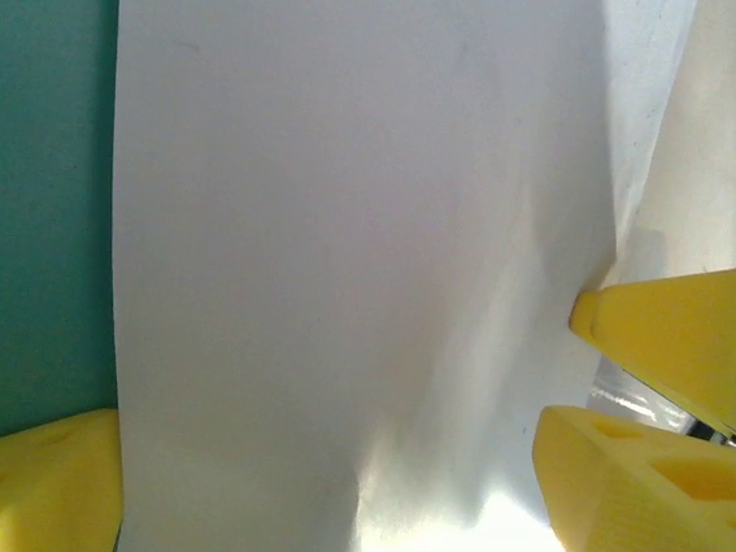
Imagine the robot picked up the white file seen at <362, 218> and placed it at the teal folder seen at <12, 192>. Would it have moved the object closer to the camera or farther from the camera?
Options: farther | closer
Answer: closer
In the wrist camera image, does the white file seen at <362, 218> need to be moved right or left to be at the teal folder seen at <12, 192>?
Options: right | left
Answer: left
